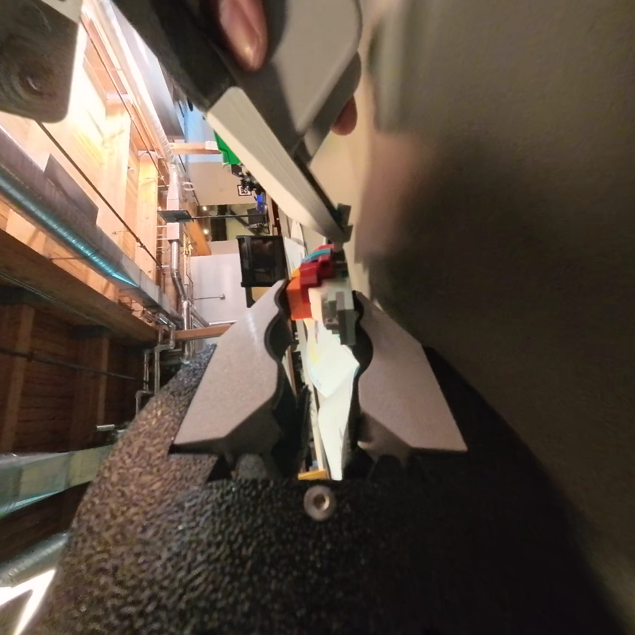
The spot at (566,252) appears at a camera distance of 50 mm.
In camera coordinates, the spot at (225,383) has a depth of 79 mm.
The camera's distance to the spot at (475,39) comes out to 64 mm.
